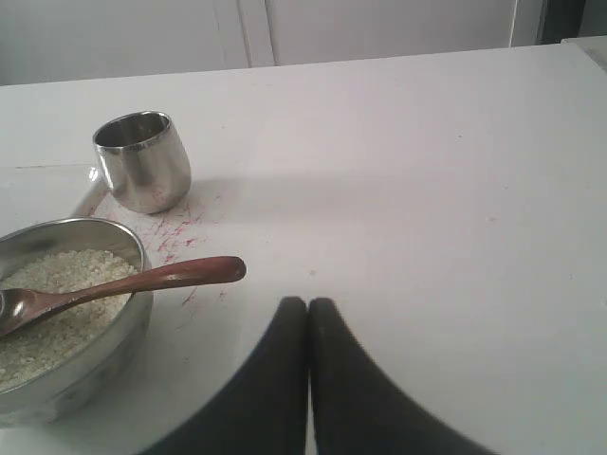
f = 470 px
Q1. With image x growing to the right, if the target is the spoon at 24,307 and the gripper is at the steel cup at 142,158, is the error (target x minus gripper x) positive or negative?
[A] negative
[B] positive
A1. A

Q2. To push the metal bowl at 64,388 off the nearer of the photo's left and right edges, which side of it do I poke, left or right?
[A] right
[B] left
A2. A

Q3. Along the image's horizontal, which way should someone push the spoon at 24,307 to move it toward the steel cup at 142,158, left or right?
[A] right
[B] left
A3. A

